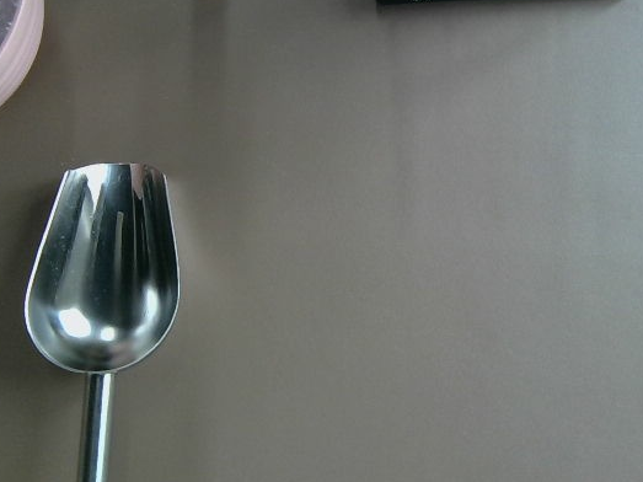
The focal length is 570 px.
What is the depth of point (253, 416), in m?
0.402
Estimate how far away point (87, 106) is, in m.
0.421
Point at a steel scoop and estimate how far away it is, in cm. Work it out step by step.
Position in the image: (105, 276)
Opposite edges: (24, 313), (151, 352)
Apparent span = √((151 − 24)² + (352 − 313)²) = 133 px
Physical span ≈ 8.4 cm
Distance = focal length × physical span ÷ apparent span = 570 × 8.4 ÷ 133 = 36.0 cm
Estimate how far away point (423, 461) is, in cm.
40.4
